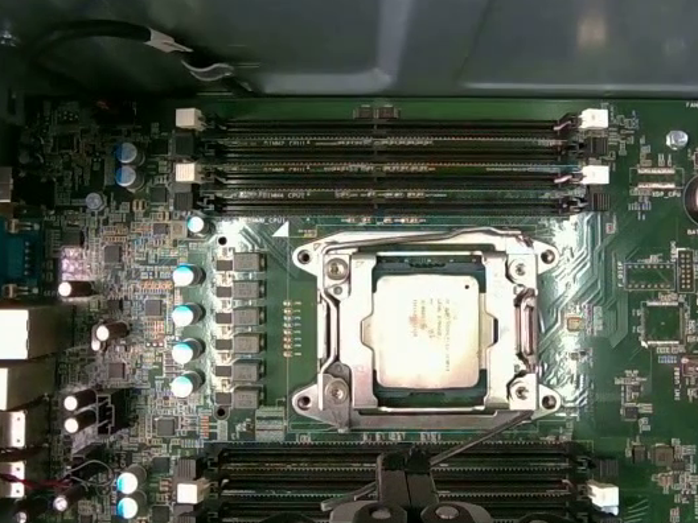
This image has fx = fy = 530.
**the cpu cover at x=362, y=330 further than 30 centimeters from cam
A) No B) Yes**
A

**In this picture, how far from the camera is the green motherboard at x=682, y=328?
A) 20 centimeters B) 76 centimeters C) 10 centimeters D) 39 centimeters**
A

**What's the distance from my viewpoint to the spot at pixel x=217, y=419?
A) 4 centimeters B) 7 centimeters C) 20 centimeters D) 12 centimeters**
C

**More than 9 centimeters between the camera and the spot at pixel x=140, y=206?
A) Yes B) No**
A

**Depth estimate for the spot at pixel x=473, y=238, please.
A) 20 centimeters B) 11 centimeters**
A

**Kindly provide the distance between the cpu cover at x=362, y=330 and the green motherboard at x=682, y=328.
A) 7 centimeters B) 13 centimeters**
B

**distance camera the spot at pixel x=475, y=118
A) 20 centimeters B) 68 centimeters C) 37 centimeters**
A

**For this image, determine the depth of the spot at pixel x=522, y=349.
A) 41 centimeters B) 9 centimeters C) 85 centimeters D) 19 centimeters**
D

